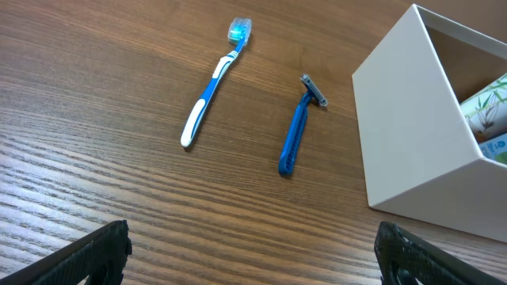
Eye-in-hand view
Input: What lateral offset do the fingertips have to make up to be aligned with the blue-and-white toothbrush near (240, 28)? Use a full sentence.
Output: The left-right offset of the blue-and-white toothbrush near (240, 28) with respect to the end effector is 0.6 in left.
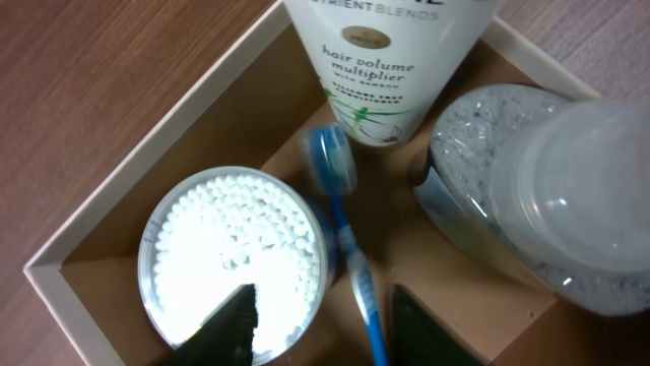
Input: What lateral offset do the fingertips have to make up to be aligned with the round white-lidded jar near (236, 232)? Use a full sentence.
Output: The left-right offset of the round white-lidded jar near (236, 232) with respect to the end effector is 1.4 in left.
